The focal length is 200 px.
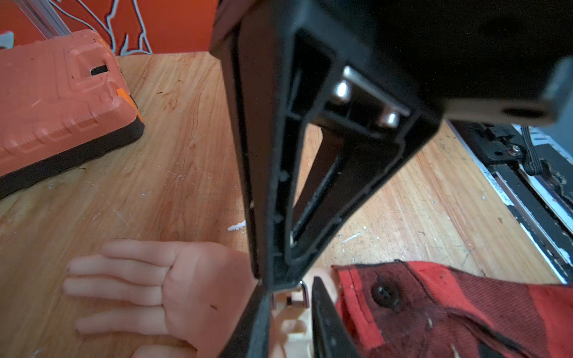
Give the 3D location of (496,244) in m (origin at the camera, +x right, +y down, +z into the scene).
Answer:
(0.205, 0.067, 0.199)

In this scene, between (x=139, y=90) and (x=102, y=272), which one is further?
(x=139, y=90)

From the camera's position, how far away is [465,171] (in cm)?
24.9

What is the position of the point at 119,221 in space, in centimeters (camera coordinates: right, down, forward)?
(-18.6, 4.9, 21.9)

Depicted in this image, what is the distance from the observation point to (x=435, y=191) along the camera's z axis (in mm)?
234

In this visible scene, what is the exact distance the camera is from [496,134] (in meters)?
0.266

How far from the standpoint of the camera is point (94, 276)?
187 mm

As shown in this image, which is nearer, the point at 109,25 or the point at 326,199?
the point at 326,199

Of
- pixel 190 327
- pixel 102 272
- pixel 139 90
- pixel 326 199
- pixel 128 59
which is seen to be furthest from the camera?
pixel 128 59

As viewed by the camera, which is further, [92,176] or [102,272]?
[92,176]

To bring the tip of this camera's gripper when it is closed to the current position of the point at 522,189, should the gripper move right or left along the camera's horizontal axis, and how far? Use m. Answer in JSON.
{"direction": "right", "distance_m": 0.275}

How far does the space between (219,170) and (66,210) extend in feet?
0.567

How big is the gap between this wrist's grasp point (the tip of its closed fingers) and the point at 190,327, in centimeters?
12.4

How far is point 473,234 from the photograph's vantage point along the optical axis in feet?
0.674

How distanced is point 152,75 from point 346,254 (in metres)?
0.449

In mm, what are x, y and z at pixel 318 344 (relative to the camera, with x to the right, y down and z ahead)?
(10, 55, 69)

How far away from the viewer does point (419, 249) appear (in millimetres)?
197

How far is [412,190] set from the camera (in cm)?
23.6

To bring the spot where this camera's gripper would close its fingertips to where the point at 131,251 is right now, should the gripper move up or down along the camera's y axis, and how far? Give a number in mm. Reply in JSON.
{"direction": "down", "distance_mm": 20}

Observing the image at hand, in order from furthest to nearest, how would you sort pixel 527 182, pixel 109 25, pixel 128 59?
pixel 109 25 > pixel 128 59 > pixel 527 182

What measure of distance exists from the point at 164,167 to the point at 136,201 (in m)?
0.049

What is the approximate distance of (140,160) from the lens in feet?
0.875

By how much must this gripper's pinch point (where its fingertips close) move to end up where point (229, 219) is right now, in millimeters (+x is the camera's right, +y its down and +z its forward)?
(-65, -3, 123)

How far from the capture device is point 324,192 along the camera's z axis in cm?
8.6

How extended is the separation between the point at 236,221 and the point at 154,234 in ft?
0.281

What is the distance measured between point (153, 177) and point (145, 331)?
0.156m

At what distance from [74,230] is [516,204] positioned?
0.487 metres
